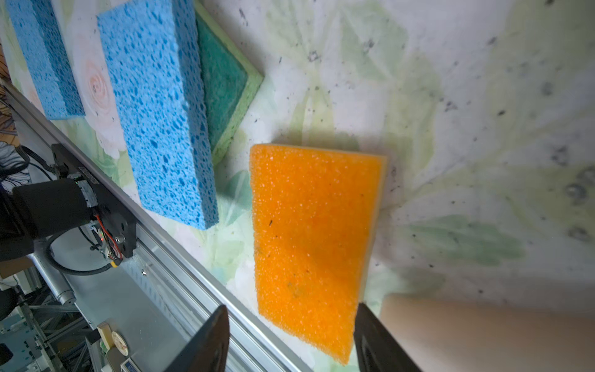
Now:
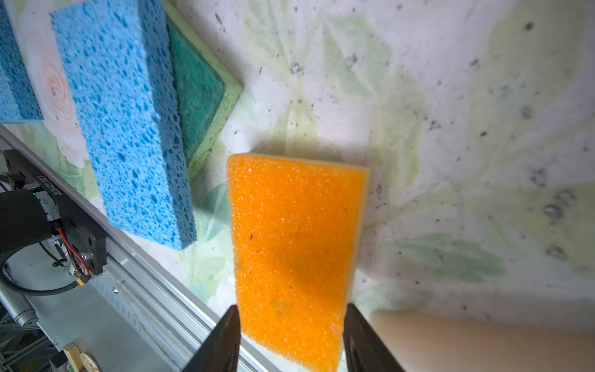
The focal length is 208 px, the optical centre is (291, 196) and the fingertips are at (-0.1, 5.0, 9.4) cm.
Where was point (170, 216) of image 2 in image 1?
[196, 198]
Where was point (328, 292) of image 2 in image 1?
[343, 275]
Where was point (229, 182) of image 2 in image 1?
[252, 170]
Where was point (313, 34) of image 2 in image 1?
[331, 22]
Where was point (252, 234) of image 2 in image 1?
[272, 220]
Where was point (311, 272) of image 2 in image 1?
[327, 256]
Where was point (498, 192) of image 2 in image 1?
[517, 172]
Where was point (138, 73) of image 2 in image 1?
[171, 65]
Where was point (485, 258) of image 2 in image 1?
[502, 241]
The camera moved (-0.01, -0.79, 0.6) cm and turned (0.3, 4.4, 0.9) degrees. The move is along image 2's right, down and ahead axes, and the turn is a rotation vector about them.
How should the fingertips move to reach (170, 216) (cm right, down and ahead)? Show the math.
In image 1: (196, 198)
Lens distortion: small
Corrected for the turn = (196, 198) rotated by (-0.3, -4.4, -0.9) degrees = (176, 201)
Shift in y = 201 - 216 = -15 px
Pixels from centre = 201 - 196 = 5 px
Depth = (focal length × move down - pixels from centre × move ahead) / shift = (208 × (-0.79) - 5 × 0.6) / (-15) = (-164.32 - 3) / (-15) = -167.32 / (-15) = 11.2 cm
Right of the camera = (x - centre x) × depth / focal length = (170 - 291) × 11.2 / 208 = -6.5 cm
Down from the camera = (y - centre y) × depth / focal length = (216 - 196) × 11.2 / 208 = 1.1 cm
Offset = (right, down, depth) - fingertips = (-6.5, 1.1, 11.2) - (-0.1, 5.0, 9.4) = (-6.4, -3.9, 1.8) cm
Between the fingers? no
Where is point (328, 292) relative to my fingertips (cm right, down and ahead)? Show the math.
In image 1: (343, 275)
Lens distortion: small, but non-square pixels can throw off triangulation
Depth ≈ 10.4 cm
Right of the camera ≈ 1.8 cm
Down from the camera ≈ 4.4 cm
Offset = (right, down, depth) - fingertips = (1.8, 4.4, 10.4) - (-0.1, 5.0, 9.4) = (1.9, -0.6, 1.0) cm
Between the fingers? maybe
